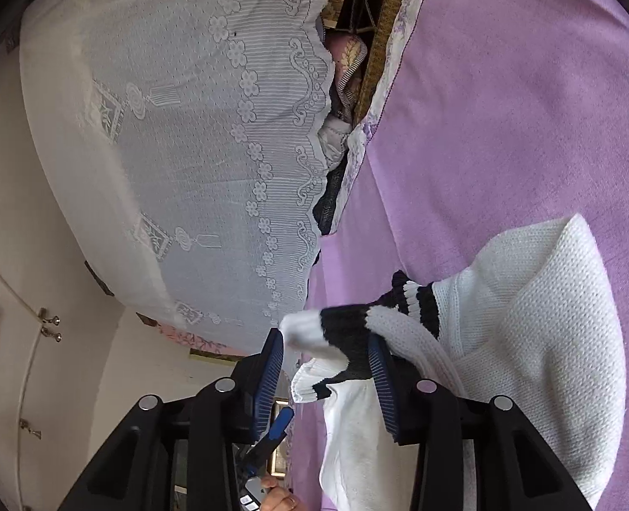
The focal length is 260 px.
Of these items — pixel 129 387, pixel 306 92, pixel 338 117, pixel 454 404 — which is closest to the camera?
pixel 454 404

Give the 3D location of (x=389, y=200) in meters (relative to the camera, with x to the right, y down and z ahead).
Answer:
(0.075, -0.057, 0.259)

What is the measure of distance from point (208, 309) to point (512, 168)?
110.3 cm

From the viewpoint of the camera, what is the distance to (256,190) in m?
0.62

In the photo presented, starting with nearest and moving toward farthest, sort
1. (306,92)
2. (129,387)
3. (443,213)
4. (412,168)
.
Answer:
1. (443,213)
2. (412,168)
3. (306,92)
4. (129,387)

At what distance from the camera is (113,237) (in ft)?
2.60

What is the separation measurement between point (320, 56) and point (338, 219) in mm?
289

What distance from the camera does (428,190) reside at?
0.20 m

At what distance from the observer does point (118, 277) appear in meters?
1.00

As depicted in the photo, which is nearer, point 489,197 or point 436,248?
point 489,197

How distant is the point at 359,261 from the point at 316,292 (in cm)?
29.8

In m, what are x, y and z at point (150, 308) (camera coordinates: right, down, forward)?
(-0.826, 0.253, 1.131)

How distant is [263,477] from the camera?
260 millimetres

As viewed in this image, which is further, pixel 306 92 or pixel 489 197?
pixel 306 92

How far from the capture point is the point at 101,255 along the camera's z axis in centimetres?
89.4

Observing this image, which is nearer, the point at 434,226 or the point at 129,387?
the point at 434,226

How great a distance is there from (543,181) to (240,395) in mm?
149

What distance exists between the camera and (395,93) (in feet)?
0.73

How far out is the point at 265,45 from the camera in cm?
32.3

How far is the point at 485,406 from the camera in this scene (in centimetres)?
6.4

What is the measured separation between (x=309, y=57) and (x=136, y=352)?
2.31 metres

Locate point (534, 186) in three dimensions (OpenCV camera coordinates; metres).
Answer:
(0.100, -0.034, 0.088)

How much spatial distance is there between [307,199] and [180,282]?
0.61m
